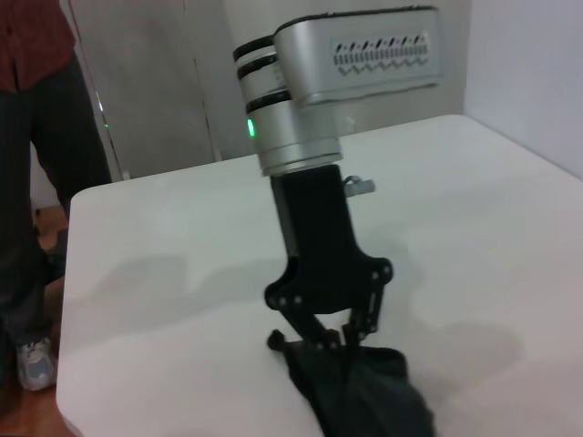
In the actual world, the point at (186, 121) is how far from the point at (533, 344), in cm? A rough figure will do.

158

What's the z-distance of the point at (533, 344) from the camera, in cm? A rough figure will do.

44

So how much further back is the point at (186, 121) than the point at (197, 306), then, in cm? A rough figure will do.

135

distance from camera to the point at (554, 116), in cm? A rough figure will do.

67

